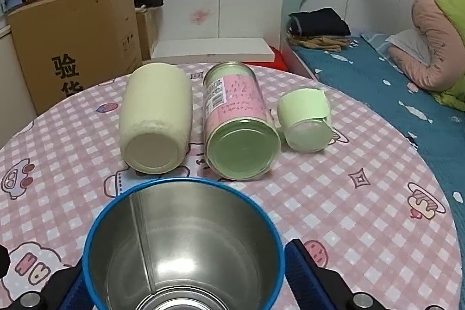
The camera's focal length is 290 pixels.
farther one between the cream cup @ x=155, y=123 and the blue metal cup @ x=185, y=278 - The cream cup.
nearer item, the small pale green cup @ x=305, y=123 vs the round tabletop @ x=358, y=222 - The round tabletop.
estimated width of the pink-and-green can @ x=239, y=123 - 6 cm.
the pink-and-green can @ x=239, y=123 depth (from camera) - 23 cm.
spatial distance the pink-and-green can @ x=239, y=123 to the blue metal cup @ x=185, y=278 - 13 cm.
